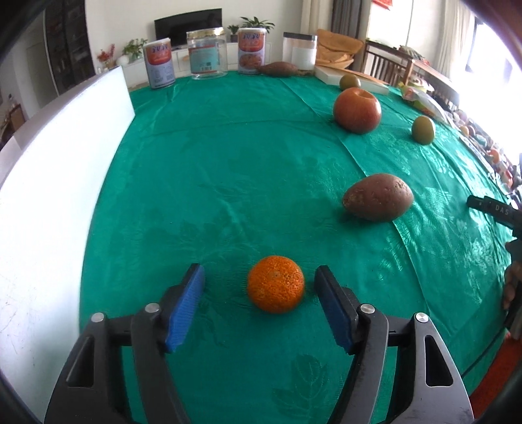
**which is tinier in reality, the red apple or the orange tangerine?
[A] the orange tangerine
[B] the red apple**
[A] the orange tangerine

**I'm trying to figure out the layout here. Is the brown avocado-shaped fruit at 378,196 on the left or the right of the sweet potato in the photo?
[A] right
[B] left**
[A] right

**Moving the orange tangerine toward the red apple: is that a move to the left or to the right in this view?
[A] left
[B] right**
[B] right

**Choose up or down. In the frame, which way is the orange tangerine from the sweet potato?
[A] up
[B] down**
[B] down

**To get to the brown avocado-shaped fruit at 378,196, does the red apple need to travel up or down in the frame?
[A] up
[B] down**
[B] down

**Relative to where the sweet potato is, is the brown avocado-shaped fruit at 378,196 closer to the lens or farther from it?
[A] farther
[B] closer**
[B] closer

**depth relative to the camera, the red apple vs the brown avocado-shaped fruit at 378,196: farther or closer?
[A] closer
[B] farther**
[B] farther

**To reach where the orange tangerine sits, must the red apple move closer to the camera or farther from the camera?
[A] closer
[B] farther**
[A] closer

